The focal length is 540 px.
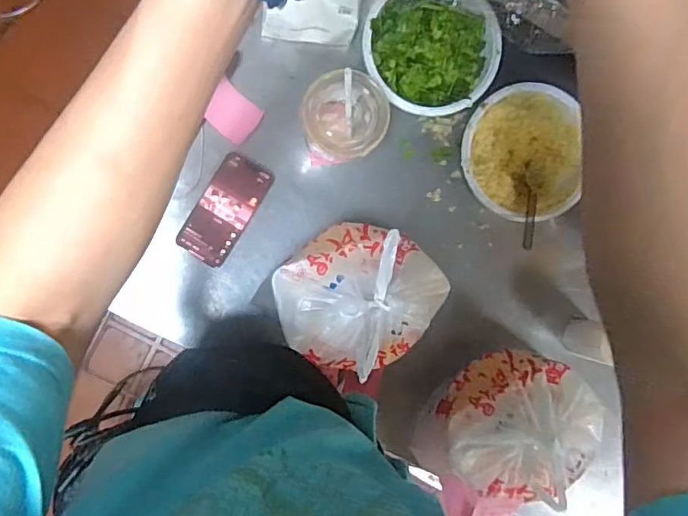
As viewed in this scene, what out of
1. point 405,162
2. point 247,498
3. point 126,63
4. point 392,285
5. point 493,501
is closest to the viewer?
point 126,63

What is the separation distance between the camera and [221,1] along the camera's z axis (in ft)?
0.77

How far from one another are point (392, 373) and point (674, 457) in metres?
0.48

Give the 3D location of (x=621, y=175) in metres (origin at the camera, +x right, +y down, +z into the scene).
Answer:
(0.131, -0.039, 0.272)

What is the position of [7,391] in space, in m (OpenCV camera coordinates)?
(-0.157, 0.063, 0.234)

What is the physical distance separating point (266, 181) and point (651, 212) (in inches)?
19.58

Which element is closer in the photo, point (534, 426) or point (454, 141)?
point (534, 426)

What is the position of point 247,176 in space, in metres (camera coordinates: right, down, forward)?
(-0.128, -0.106, 0.691)

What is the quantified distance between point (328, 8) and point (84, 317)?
51.9 cm

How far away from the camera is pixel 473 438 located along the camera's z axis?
2.107 feet

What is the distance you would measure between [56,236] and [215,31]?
12.8cm

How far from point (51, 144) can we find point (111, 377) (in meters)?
1.37

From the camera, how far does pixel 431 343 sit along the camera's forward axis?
0.75 metres

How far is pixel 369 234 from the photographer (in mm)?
629

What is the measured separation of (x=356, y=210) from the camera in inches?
29.49

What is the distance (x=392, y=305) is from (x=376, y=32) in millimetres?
343

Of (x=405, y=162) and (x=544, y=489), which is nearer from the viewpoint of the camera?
(x=544, y=489)

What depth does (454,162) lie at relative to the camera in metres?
0.74

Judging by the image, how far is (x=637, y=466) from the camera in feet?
0.94

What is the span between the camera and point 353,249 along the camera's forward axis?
61.5 centimetres

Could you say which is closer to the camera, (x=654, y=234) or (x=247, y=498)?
(x=654, y=234)

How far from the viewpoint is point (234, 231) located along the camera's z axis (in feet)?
2.25

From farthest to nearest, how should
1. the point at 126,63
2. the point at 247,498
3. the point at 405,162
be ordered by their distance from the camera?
1. the point at 405,162
2. the point at 247,498
3. the point at 126,63
